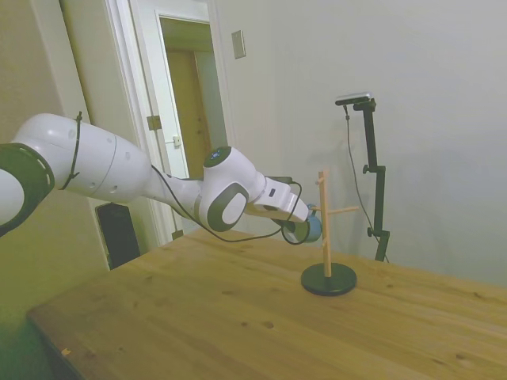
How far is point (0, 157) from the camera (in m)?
0.345
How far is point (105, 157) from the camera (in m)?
0.461
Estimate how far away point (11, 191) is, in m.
0.345
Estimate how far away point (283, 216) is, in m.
0.763
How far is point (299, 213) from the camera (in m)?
0.723
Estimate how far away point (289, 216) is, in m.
0.748
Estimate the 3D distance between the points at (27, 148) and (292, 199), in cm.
50.2
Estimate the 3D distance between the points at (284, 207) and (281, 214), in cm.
5.2
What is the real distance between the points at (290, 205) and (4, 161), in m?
0.517
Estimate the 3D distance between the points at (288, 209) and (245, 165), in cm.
14.5
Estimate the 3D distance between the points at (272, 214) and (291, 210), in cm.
8.8
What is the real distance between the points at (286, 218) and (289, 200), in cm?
6.9
